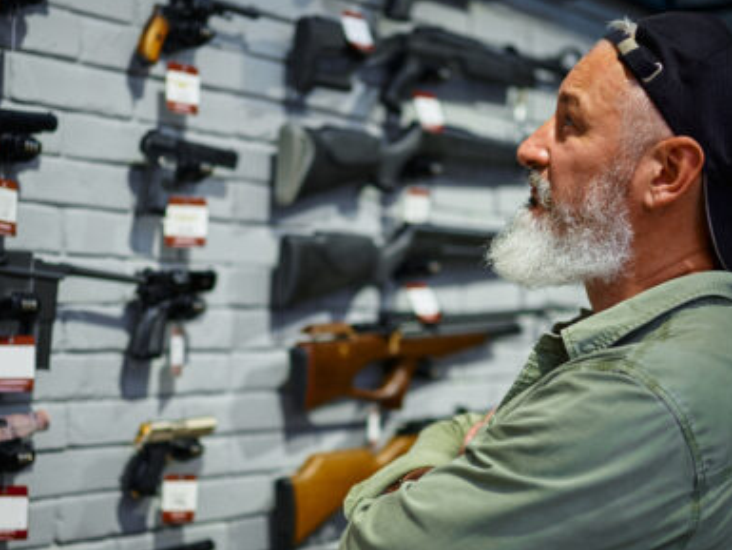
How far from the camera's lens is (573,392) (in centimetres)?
120

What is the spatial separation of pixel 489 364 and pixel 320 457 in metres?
0.94

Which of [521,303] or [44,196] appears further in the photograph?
[521,303]

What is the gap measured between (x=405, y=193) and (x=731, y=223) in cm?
156

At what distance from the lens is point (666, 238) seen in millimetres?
1463

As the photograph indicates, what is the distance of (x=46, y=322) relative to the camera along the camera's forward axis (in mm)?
2046

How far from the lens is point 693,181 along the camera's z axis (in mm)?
1429

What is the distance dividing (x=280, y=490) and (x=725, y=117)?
158 cm

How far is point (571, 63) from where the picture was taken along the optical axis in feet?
11.5

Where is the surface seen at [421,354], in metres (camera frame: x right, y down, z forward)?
(0.17, 0.25, 2.84)

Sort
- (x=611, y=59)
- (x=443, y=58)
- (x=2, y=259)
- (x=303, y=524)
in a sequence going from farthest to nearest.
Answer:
(x=443, y=58), (x=303, y=524), (x=2, y=259), (x=611, y=59)

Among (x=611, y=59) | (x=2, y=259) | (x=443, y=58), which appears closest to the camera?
(x=611, y=59)

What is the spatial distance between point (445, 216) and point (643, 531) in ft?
6.78

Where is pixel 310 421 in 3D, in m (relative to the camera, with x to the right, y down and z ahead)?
(-0.16, 0.43, 2.67)

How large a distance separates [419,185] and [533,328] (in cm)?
80

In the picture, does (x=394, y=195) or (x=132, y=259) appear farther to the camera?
(x=394, y=195)

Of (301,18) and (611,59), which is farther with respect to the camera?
(301,18)

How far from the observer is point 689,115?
142 centimetres

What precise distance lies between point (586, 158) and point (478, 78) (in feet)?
5.47

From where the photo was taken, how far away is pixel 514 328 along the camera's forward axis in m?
3.18

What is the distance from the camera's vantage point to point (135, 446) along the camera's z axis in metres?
2.25

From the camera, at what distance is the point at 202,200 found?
2371 mm

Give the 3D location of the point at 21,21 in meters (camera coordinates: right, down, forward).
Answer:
(-0.77, -0.56, 2.07)
